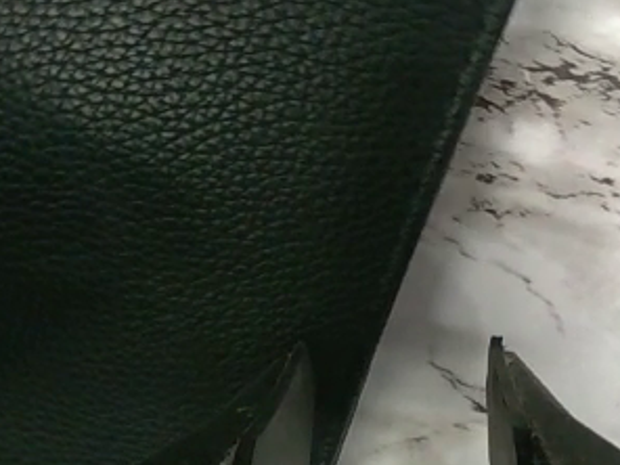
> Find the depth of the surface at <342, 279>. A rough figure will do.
143 millimetres.
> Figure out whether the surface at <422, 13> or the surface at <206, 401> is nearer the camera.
The surface at <422, 13>.
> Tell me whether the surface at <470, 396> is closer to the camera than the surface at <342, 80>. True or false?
False.
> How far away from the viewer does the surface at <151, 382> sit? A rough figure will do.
157 millimetres.
